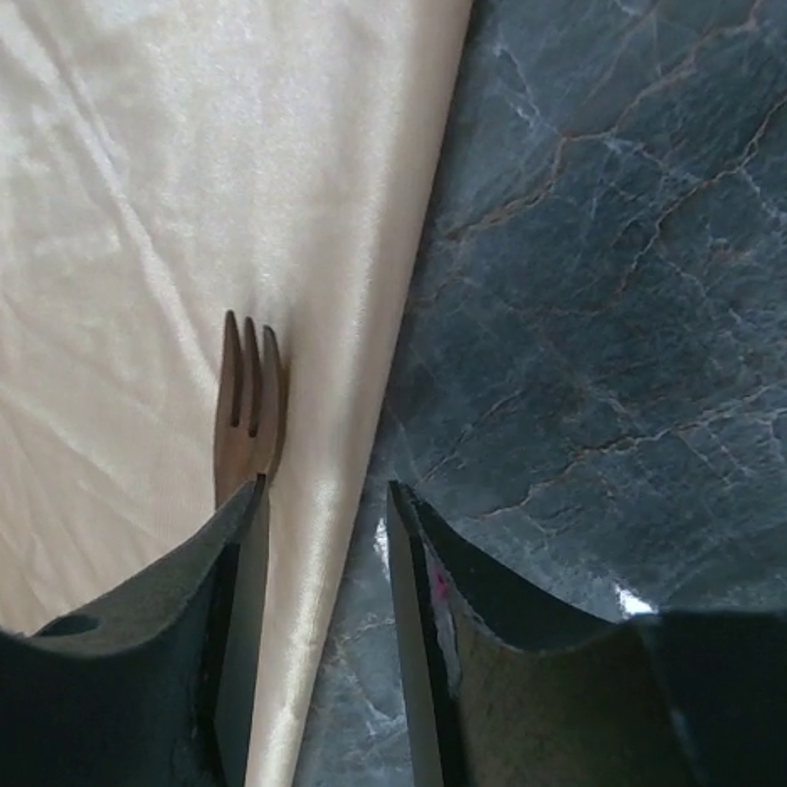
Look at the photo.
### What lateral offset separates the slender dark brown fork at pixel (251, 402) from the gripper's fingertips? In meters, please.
About 0.021m to the left, I think.

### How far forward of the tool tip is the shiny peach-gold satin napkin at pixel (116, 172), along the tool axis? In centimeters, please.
Close to 10.6cm.

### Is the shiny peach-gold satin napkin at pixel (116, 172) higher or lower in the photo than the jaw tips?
In the photo, the shiny peach-gold satin napkin at pixel (116, 172) appears higher than the jaw tips.

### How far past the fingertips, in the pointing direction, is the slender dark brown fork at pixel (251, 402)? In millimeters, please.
About 37mm along the axis.

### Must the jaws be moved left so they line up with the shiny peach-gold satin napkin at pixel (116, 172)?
yes

